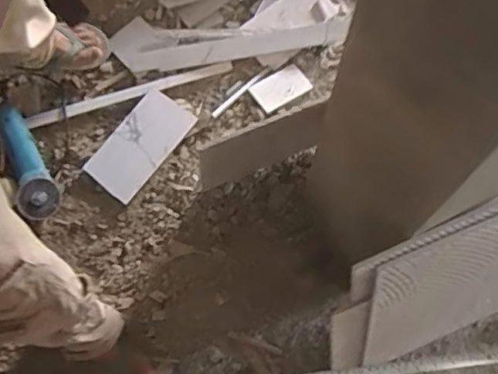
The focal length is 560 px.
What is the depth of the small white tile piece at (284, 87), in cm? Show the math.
Edges: (255, 102), (304, 74)
Real size ≈ 13.1 cm
Size in the image = √((304 - 255)² + (102 - 74)²) = 56 px
Distance = focal length · real size / size in the image = 560 · 13.1 / 56 = 131.0 cm
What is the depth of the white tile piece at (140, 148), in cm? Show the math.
Edges: (176, 102), (102, 188)
Real size ≈ 25.4 cm
Size in the image = √((176 - 102)² + (188 - 102)²) = 113 px
Distance = focal length · real size / size in the image = 560 · 25.4 / 113 = 125.9 cm
